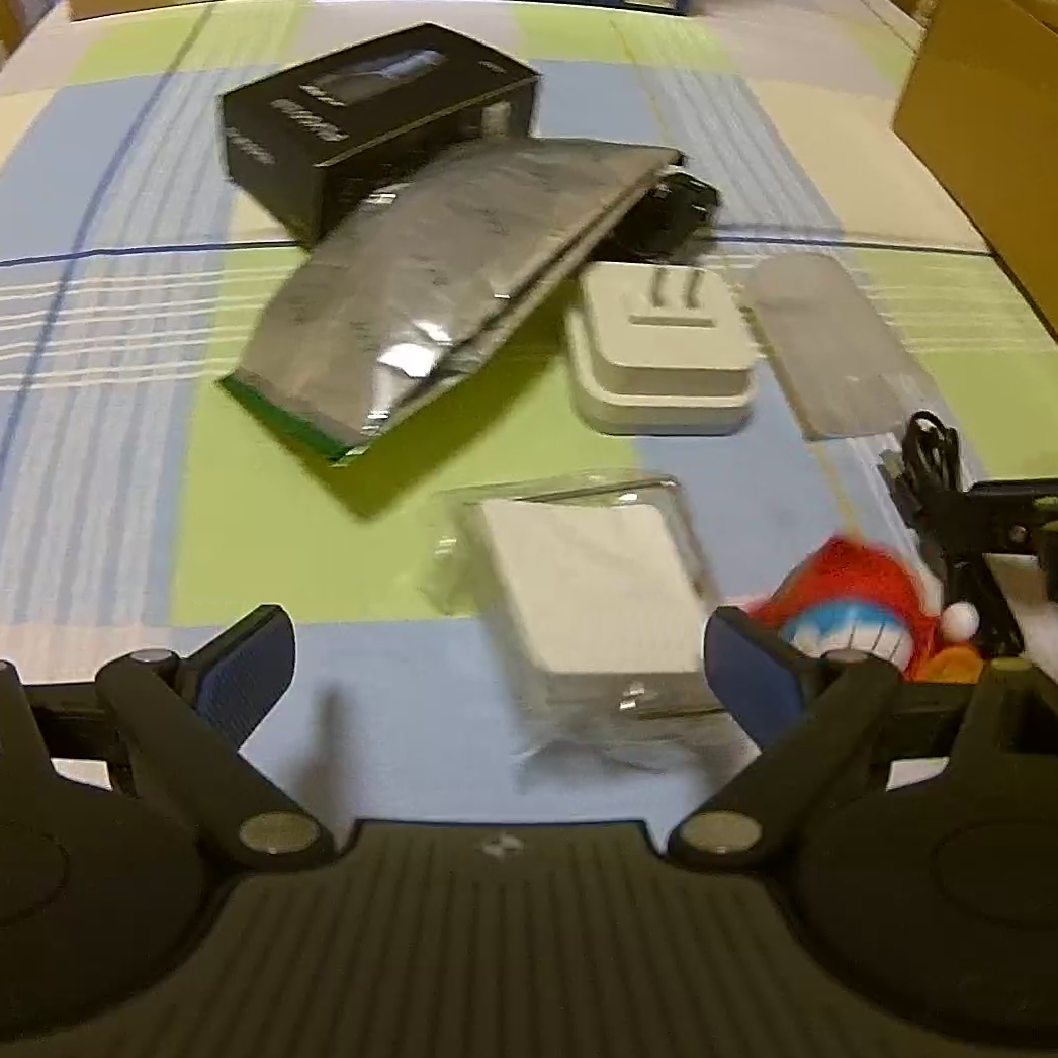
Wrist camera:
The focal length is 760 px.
less depth (the silver foil pouch vs the red toy) ... red toy
the white charger vs the black box nearer camera ... white charger
